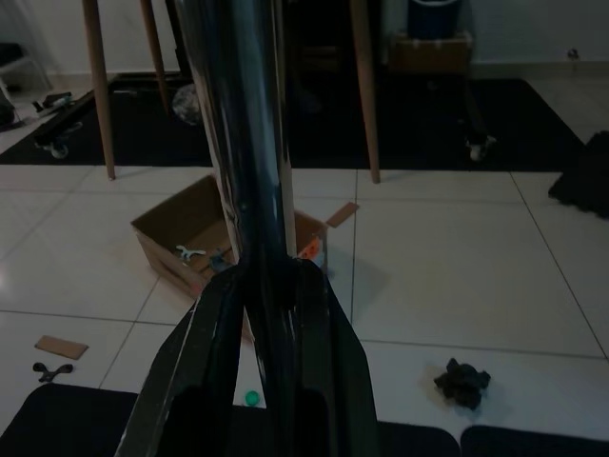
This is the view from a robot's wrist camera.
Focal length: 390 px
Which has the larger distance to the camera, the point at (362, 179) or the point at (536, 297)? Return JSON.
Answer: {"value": "point at (362, 179)"}
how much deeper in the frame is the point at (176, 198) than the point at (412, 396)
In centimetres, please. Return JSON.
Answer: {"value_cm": 29.8}
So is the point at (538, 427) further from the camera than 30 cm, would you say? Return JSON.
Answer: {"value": true}
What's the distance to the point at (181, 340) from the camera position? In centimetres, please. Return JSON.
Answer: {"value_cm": 7.6}
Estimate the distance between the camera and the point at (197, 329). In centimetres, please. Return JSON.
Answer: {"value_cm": 7.8}
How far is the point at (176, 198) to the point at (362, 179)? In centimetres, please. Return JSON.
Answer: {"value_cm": 64.7}
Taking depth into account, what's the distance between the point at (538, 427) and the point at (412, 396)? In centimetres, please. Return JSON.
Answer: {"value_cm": 22.8}
